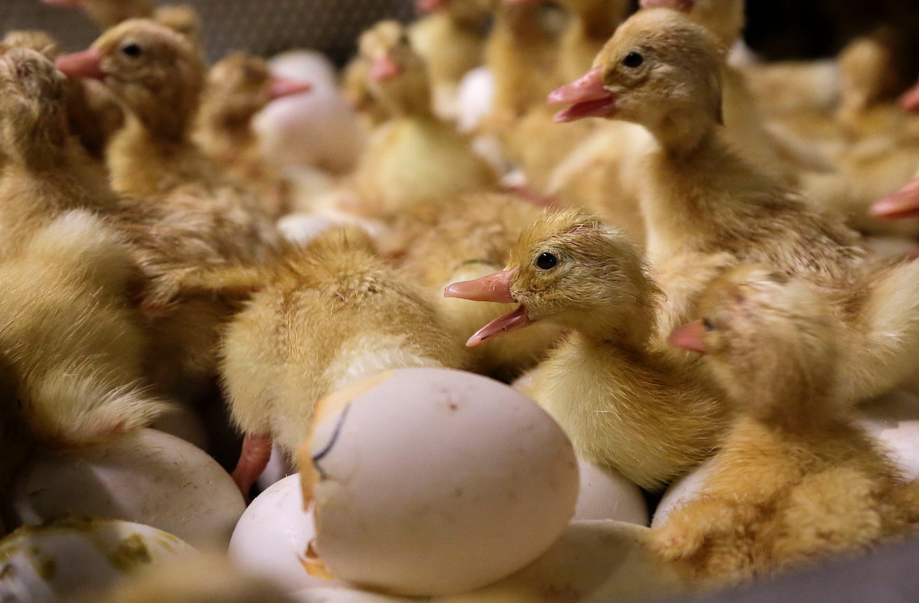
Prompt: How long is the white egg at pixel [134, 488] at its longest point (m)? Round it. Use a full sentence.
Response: Based on the photo, the length of the white egg at pixel [134, 488] is estimated at 0.06m.

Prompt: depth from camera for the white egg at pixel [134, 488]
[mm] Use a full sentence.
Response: Measured from the camera, the white egg at pixel [134, 488] is 299mm away.

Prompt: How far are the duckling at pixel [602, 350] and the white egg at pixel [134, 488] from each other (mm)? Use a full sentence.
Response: The 3D distance between the duckling at pixel [602, 350] and the white egg at pixel [134, 488] comes to 127mm.

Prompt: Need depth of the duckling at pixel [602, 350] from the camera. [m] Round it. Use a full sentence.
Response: The distance from the camera to the duckling at pixel [602, 350] is 0.33m.

